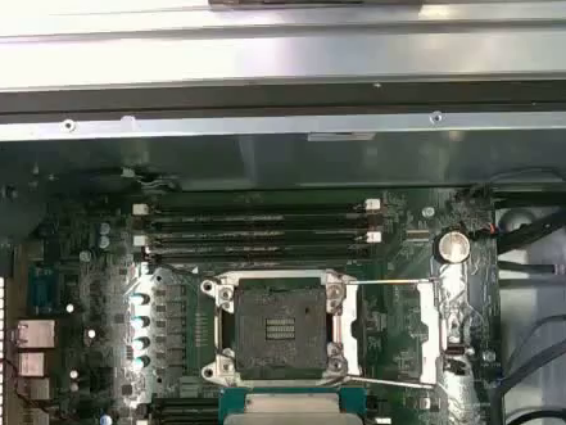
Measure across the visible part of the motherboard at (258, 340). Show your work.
Actual size ≈ 28.5 cm
Endpoints: (53, 342), (500, 339)
Size in the image = √((500 − 53)² + (342 − 339)²) = 447 px
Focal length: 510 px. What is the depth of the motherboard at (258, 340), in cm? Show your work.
Depth = focal length × actual size / size in the image = 510 × 28.5 / 447 = 32.5 cm
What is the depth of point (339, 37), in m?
0.194
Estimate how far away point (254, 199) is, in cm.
33.7
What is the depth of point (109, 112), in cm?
19.1
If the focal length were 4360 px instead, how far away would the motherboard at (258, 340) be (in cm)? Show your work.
Depth = focal length × actual size / size in the image = 4360 × 28.5 / 447 = 278.0 cm
